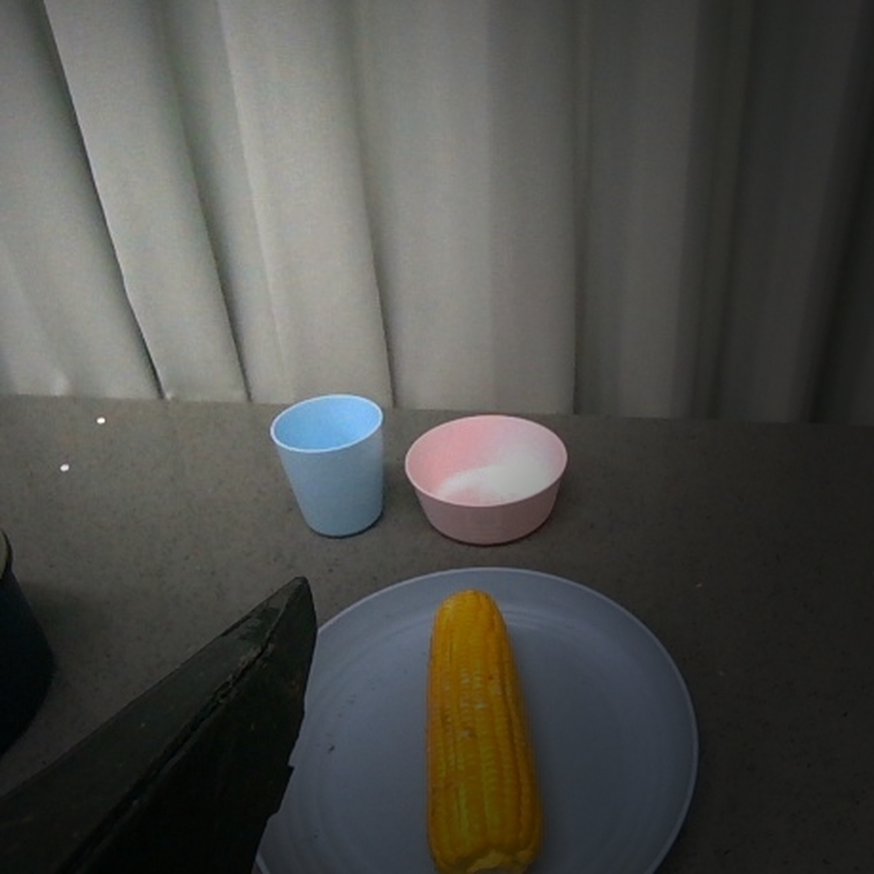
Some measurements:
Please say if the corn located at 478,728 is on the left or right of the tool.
left
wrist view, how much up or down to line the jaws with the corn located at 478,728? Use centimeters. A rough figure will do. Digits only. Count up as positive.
-23
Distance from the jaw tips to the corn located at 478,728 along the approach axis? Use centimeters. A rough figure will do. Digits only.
16
